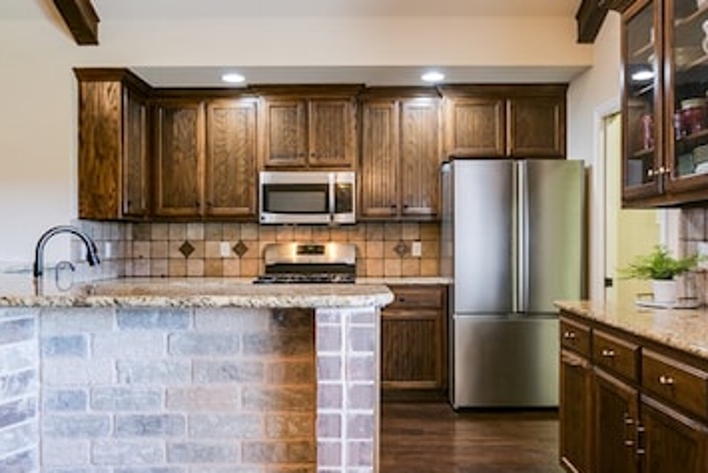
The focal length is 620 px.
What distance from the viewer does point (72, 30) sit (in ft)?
13.0

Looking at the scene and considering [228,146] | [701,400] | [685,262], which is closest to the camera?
[701,400]

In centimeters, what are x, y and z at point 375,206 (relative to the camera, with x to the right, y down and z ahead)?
(17, -23, 468)

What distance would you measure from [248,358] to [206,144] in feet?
10.4

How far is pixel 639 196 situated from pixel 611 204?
1476 millimetres

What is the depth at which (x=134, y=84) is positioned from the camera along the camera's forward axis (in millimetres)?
4301

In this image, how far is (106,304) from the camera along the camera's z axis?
5.36 feet

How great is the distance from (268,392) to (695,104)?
184 cm

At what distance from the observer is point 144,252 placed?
195 inches

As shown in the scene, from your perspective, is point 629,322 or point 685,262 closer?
point 629,322

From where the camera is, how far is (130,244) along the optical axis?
4.93 metres

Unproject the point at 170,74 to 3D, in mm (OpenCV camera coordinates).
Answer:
(-1266, -1114, 4284)

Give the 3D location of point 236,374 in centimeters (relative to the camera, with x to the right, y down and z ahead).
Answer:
(-34, 39, 178)

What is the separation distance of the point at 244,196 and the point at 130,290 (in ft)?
9.73

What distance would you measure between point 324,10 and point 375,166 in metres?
1.21

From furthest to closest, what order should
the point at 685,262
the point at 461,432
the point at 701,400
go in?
the point at 461,432 > the point at 685,262 > the point at 701,400

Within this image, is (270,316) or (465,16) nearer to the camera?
(270,316)

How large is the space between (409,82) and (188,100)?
166cm

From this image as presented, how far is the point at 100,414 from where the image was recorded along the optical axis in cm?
180

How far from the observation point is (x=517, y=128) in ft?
15.0

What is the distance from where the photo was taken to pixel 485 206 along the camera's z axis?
165 inches

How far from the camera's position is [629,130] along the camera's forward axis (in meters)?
2.86

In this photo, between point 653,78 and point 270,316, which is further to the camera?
point 653,78
